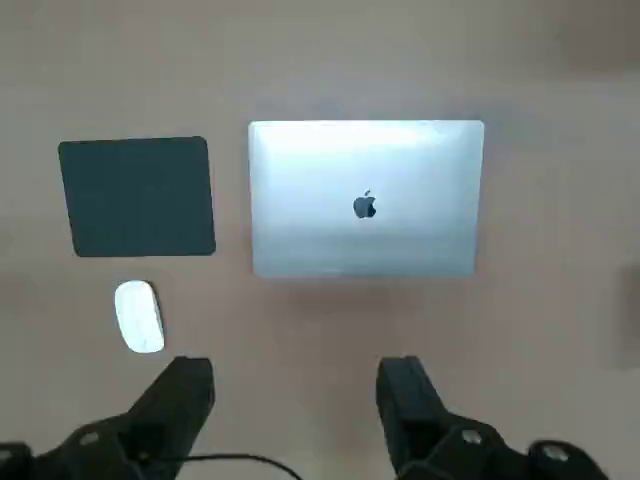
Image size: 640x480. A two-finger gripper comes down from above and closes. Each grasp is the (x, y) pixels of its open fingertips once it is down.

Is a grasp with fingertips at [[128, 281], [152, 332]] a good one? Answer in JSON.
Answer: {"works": false, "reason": "finger_hits_object"}

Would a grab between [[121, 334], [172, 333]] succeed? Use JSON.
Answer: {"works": true}

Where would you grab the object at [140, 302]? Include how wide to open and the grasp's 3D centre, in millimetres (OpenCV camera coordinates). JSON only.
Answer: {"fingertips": [[114, 311], [168, 303]], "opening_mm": 83, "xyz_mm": [-266, 93, 563]}

